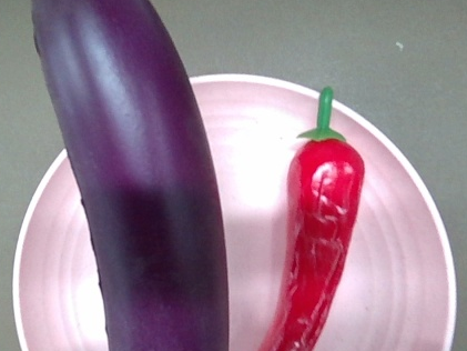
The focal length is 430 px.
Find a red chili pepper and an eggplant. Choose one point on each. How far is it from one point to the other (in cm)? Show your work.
Red chili pepper: at (325, 173), depth ~ 17.7 cm
Eggplant: at (121, 92), depth ~ 8.9 cm
Offset in the image plane ~ 6.8 cm
Depth offset = 17.7 - 8.9 = 8.8 cm
Distance = sqrt(offset in the image plane**2 + depth offset**2) = sqrt(6.8**2 + 8.8**2) = 11.1 cm
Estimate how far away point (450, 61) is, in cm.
19.9
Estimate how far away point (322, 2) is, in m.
0.204
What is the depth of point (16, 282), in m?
0.197
